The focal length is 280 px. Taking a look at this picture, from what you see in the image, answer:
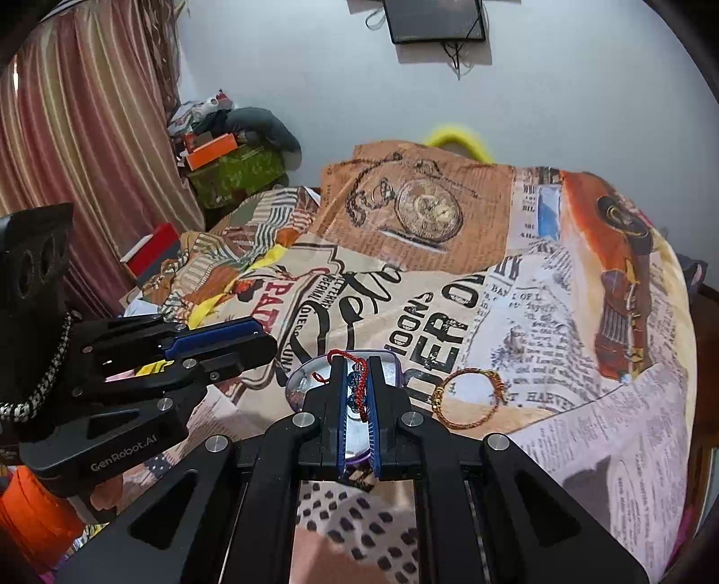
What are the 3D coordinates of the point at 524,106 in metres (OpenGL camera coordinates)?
(0.730, 0.802, -0.785)

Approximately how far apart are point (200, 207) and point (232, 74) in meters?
0.930

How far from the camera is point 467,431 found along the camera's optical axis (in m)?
0.182

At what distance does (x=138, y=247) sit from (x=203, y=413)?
41.65 inches

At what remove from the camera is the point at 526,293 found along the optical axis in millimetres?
271

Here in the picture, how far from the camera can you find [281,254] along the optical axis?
54.3cm

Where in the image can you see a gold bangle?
[467,397]

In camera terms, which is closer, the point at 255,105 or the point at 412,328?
the point at 412,328

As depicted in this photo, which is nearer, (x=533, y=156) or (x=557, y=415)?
(x=557, y=415)

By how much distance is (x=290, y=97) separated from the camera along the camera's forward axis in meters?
1.247

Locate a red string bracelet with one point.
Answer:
(358, 382)

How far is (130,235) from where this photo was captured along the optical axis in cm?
125.6

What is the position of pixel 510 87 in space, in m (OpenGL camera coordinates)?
(0.665, 0.870, -0.756)

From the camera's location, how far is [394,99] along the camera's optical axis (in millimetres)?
1056

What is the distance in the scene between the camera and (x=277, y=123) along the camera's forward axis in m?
1.287

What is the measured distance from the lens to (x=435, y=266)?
43.1 centimetres

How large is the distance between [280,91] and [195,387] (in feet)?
5.571

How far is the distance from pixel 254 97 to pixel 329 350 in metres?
1.760

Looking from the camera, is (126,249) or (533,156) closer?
(533,156)
